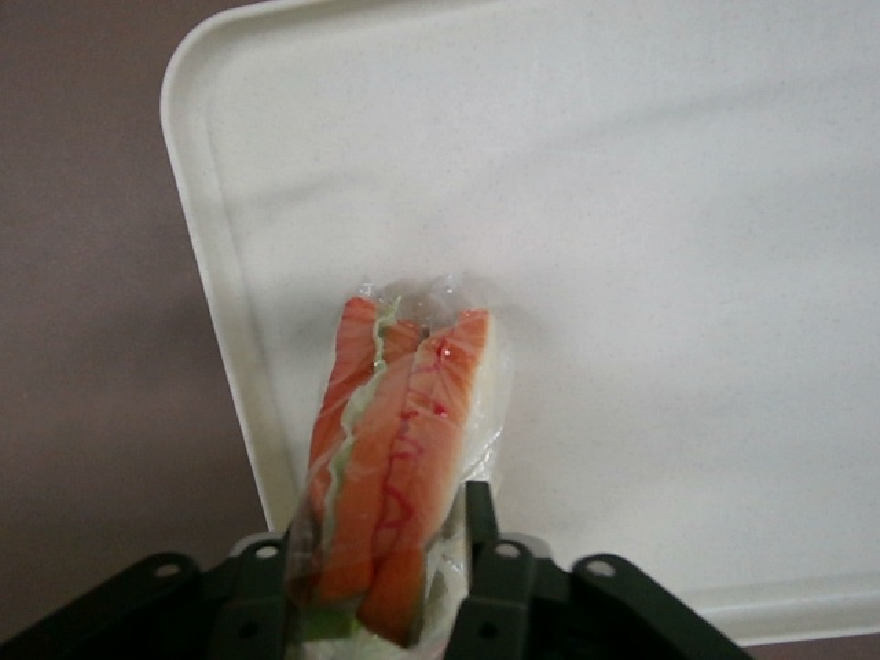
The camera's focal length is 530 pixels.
1. Which ways, and how much each, should the gripper shift so its fingertips land on the tray at column 660, row 275, in centimetres?
right 9.3 centimetres, then up 6.9 centimetres, then forward 4.6 centimetres
2. I'd like the distance from the camera to the sandwich at column 400, row 440. Answer in centimetres.
14.5 centimetres
3. Along the hand's up/down axis, how far is the sandwich at column 400, row 440 from the gripper's pointing line, in centimetres?
up 2.7 centimetres
